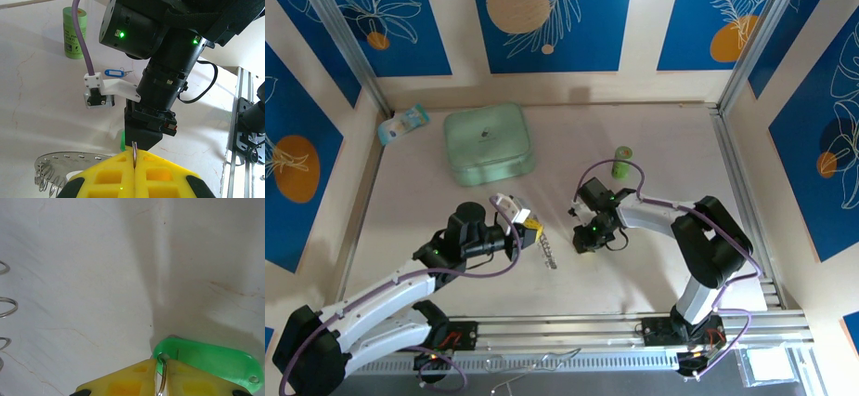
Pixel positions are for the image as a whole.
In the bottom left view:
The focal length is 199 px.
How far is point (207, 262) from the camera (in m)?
0.08
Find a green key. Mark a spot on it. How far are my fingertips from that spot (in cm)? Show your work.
Where the fingertips would meet: at (161, 368), depth ~ 9.4 cm
Green key: at (211, 360), depth ~ 8.8 cm
Ahead = object depth - fingertip depth = 8.8 - 9.4 = -0.6 cm
Right of the fingertips ~ 2.2 cm
Down from the fingertips ~ -0.6 cm
Distance = sqrt(ahead**2 + right**2 + down**2) = sqrt((-0.6)**2 + 2.2**2 + (-0.6)**2) = 2.4 cm
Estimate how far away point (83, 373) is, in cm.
13.3
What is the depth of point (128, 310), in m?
0.10
